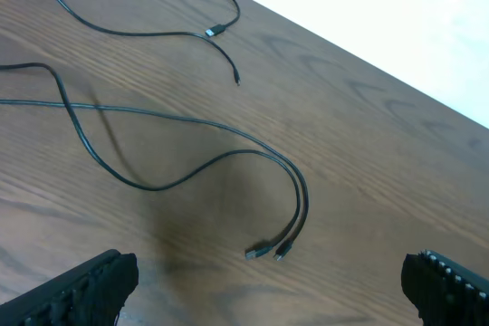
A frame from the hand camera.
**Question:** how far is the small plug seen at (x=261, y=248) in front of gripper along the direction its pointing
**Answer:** 8.8 inches

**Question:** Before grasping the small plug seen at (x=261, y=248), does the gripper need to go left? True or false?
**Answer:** true

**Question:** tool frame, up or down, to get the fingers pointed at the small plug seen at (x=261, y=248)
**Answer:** down

